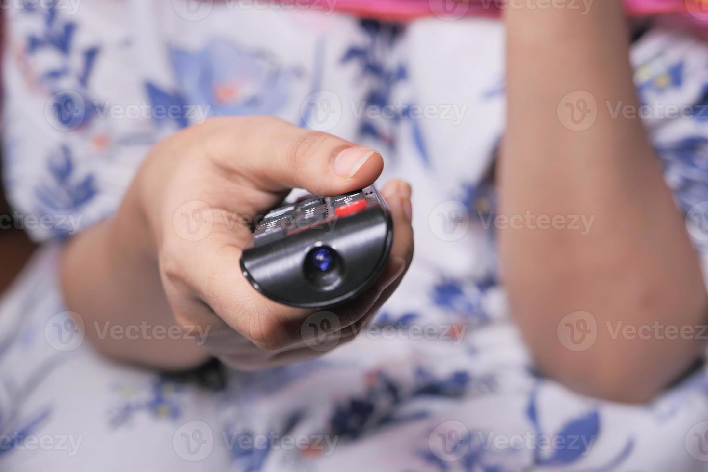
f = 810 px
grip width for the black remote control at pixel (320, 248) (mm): 48
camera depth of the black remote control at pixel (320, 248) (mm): 250
